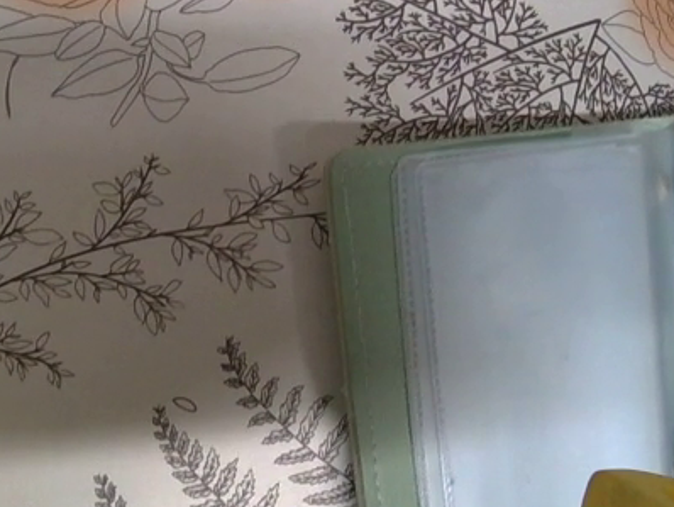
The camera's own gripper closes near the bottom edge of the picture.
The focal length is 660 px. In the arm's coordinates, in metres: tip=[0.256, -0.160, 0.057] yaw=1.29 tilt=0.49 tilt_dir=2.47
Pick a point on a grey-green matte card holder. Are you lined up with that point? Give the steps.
Grey-green matte card holder: at (519, 270)
Going straight down, the gripper lands at: (217, 427)
Error right in the image: about 0.069 m
Error up in the image: about 0.030 m
Image right, in the arm's axes = (cos(yaw), sin(yaw)) = (cos(1.29), sin(1.29)) = (0.277, 0.961)
Image up, in the arm's axes = (-sin(yaw), cos(yaw)) = (-0.961, 0.277)
Move = error right * image right + error up * image up = 0.069 * (0.277, 0.961) + 0.030 * (-0.961, 0.277) = (-0.010, 0.075) m
New position = tip + move = (0.256, -0.160) + (-0.010, 0.075) = (0.246, -0.085) m
Length of the move = sqrt((-0.010)^2 + 0.075^2) = 0.076 m
Lined up (within 0.02 m)? 0.076 >= 0.02, so no
